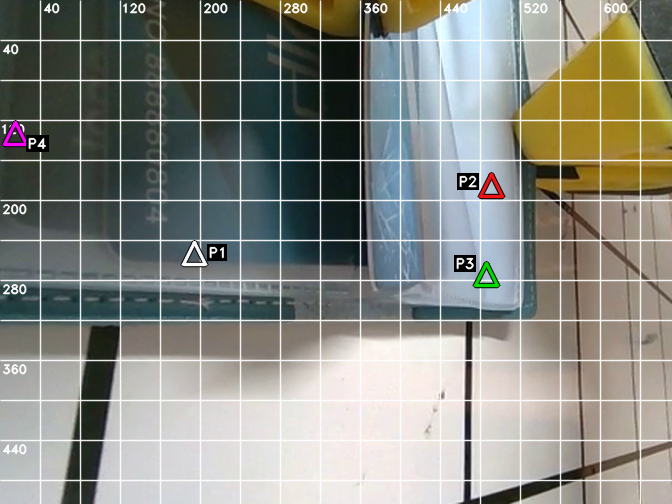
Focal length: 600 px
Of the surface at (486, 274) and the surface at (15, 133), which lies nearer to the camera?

the surface at (15, 133)

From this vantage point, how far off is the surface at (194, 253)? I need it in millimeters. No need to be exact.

about 72 mm

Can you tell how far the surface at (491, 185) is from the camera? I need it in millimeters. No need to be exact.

about 144 mm

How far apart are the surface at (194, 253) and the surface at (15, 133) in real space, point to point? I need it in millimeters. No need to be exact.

about 22 mm

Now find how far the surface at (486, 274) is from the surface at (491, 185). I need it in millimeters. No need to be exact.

about 23 mm

